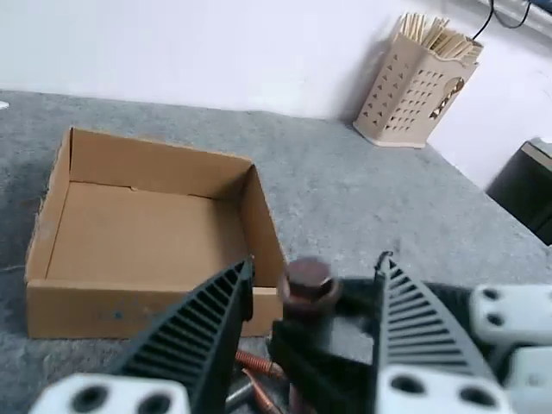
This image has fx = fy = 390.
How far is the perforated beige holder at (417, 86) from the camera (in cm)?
57.9
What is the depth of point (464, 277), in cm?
43.7
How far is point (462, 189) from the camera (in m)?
0.622
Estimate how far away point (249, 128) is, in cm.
51.3
